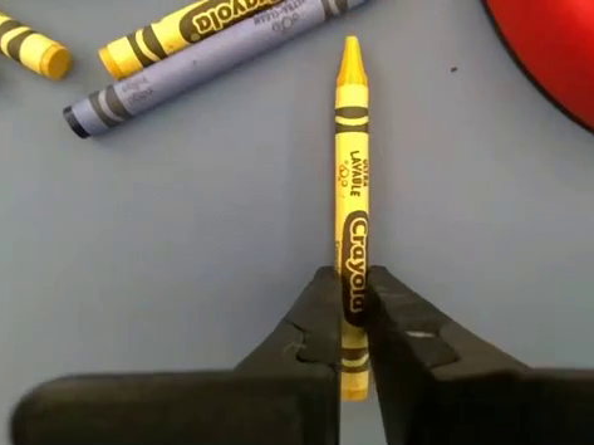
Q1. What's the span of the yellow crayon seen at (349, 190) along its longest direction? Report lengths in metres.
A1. Looks like 0.087 m.

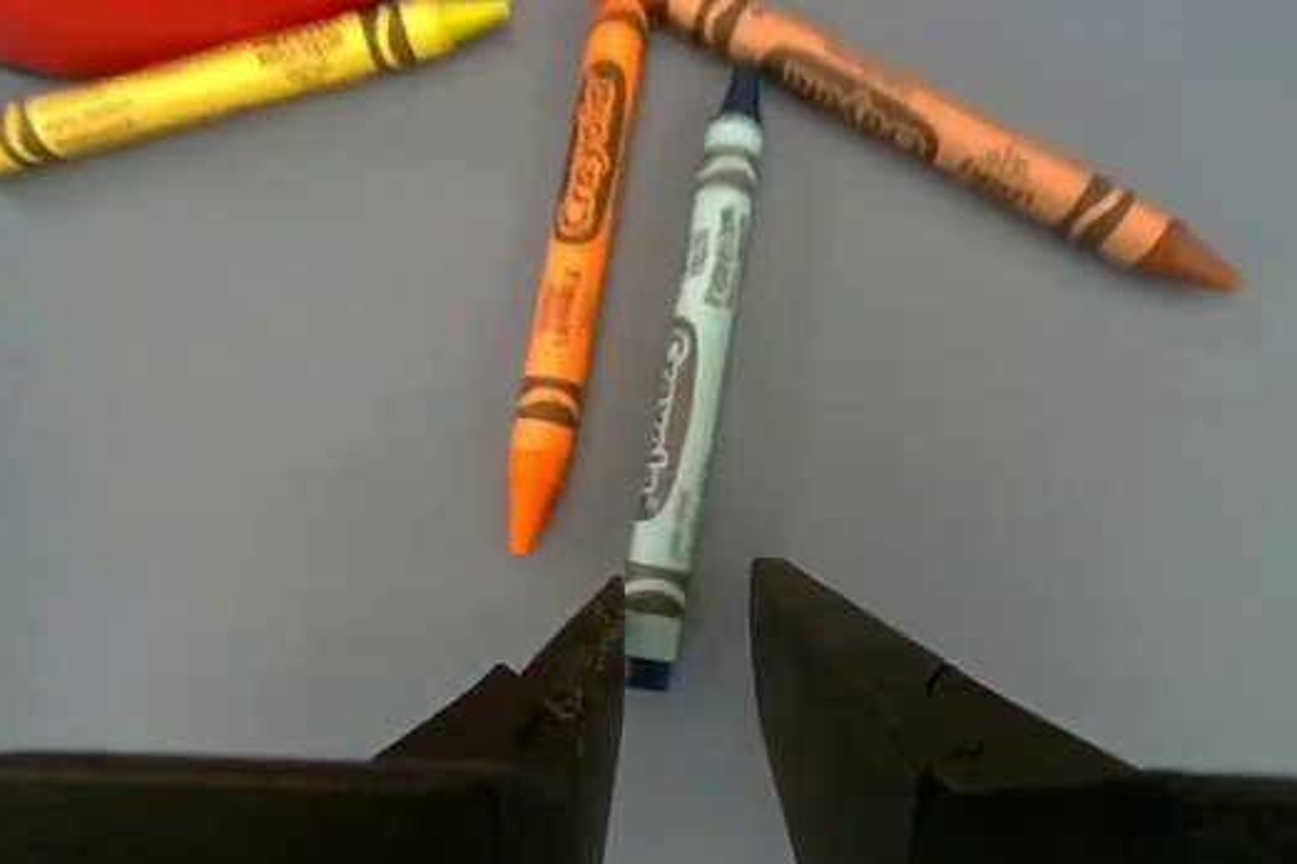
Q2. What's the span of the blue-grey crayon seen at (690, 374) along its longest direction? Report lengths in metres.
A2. Looks like 0.091 m.

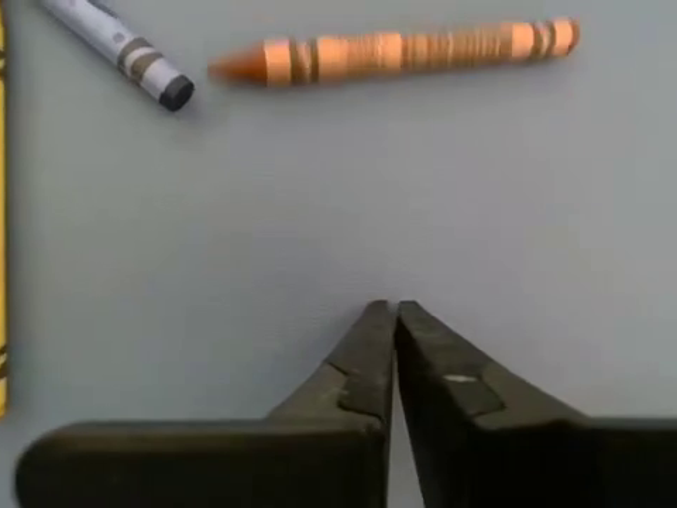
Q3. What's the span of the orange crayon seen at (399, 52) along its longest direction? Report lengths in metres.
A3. Looks like 0.089 m.

